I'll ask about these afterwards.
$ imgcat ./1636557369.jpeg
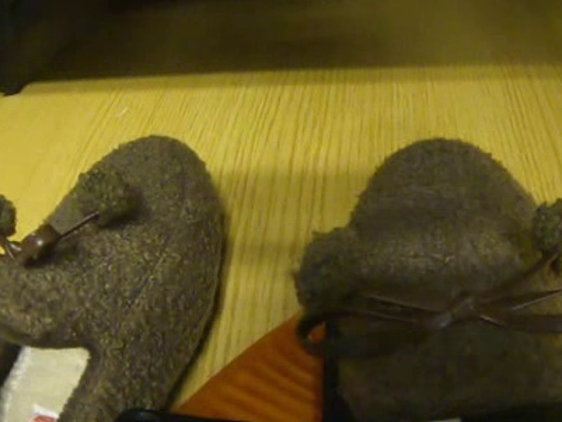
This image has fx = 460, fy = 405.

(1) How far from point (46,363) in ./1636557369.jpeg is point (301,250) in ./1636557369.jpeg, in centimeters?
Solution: 12.5 cm
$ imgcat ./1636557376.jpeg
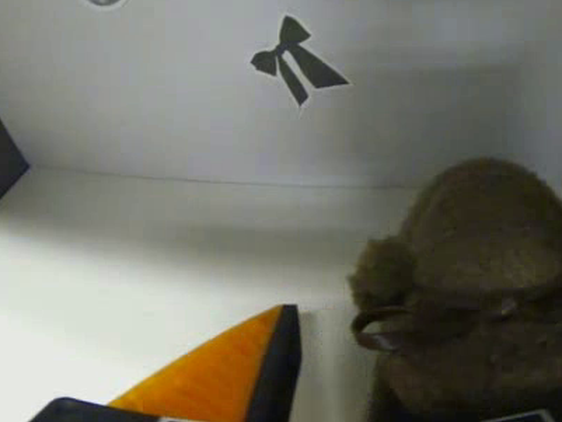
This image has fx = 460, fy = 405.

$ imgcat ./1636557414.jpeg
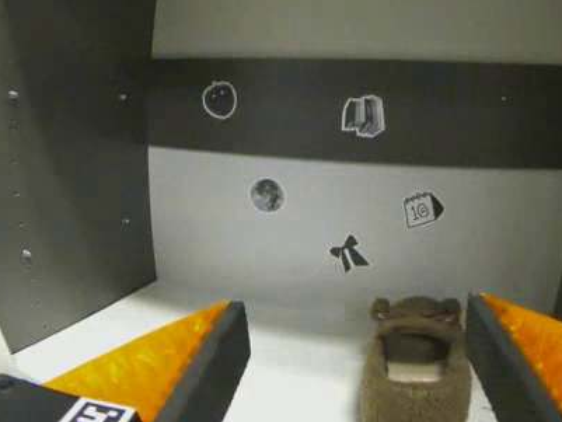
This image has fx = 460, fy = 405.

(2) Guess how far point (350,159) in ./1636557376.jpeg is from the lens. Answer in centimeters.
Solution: 24.3 cm
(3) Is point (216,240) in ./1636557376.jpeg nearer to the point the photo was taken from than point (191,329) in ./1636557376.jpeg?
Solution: No
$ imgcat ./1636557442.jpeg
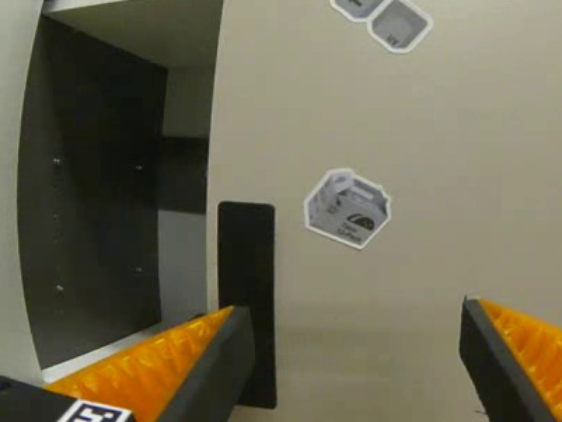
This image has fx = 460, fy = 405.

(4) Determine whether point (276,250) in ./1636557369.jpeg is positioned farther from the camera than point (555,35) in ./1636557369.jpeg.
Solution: No
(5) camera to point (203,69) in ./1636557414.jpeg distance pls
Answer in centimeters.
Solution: 48.4 cm
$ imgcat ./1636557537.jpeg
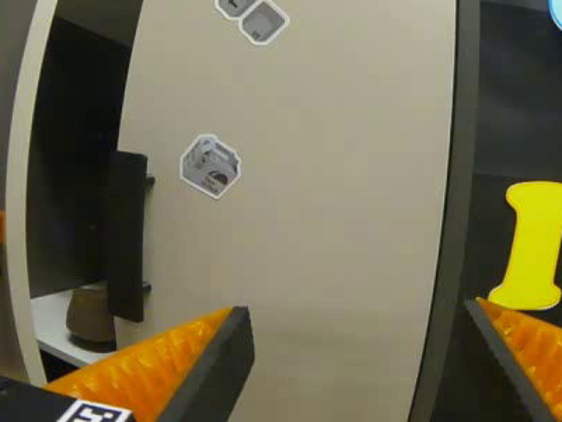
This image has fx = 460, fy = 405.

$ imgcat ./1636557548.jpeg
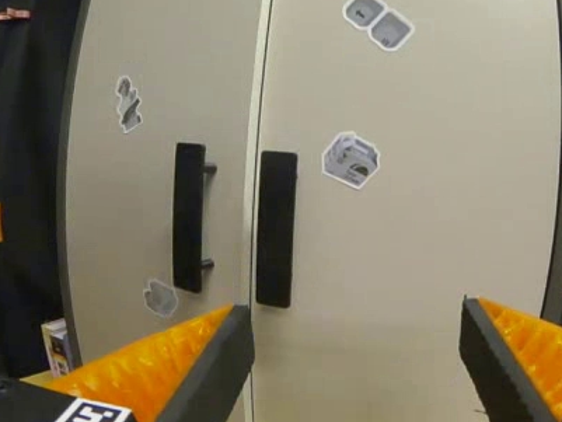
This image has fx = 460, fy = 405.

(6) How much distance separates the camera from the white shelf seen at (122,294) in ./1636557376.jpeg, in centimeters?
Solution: 23.5 cm
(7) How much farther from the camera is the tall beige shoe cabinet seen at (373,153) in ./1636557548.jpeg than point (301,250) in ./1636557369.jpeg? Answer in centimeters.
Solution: 16.3 cm
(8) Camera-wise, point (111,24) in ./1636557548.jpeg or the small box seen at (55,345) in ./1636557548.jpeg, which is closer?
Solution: Point (111,24) in ./1636557548.jpeg
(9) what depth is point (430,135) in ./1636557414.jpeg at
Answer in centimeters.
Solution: 42.6 cm
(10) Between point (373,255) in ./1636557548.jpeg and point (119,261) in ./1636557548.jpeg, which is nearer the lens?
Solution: Point (373,255) in ./1636557548.jpeg
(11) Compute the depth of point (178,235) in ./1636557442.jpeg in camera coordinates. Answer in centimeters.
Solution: 64.3 cm
